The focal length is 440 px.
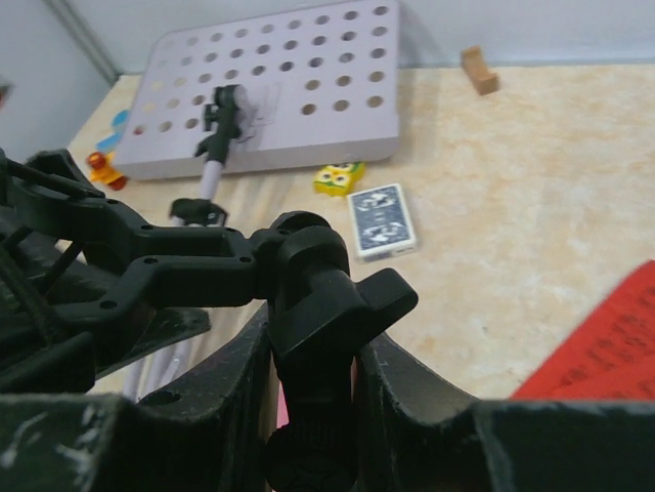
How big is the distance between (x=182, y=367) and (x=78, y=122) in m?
0.65

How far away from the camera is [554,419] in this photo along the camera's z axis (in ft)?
0.11

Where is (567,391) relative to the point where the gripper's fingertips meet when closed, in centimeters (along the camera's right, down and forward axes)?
(21.0, 10.3, 22.7)

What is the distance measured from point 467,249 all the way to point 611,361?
0.17m

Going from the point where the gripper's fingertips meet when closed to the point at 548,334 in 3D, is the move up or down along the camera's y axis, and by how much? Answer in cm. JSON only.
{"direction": "down", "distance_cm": 6.1}

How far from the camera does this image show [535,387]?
0.39 m

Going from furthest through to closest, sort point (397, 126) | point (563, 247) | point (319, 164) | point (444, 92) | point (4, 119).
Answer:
1. point (4, 119)
2. point (444, 92)
3. point (319, 164)
4. point (397, 126)
5. point (563, 247)

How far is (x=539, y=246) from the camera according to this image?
46.0 centimetres

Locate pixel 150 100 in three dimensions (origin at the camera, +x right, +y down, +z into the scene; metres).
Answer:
(-0.265, -0.218, 0.664)

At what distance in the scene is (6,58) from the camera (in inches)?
28.53

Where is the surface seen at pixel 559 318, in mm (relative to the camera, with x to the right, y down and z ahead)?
(220, 68, 416)

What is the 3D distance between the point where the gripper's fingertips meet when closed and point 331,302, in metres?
0.05

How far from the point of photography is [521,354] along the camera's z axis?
406mm

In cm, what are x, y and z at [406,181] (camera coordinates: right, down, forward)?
(9.9, -7.9, 55.1)

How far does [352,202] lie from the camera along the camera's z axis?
1.739 ft

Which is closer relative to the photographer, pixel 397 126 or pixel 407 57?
pixel 397 126

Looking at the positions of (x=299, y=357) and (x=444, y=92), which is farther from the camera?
(x=444, y=92)

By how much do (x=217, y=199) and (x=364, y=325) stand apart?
1.795 ft

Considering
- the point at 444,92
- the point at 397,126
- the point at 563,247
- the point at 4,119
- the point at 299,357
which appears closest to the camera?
the point at 299,357

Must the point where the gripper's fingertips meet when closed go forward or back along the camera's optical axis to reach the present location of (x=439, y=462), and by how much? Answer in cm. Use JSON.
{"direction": "back", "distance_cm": 10.3}

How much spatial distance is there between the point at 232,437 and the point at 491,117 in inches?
23.44

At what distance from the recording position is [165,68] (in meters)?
0.69

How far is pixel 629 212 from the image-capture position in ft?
1.50

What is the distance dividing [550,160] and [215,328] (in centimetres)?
43.5

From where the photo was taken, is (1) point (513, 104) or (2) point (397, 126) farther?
(1) point (513, 104)

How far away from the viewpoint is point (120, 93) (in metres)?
0.84

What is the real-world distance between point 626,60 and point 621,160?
7.51 inches
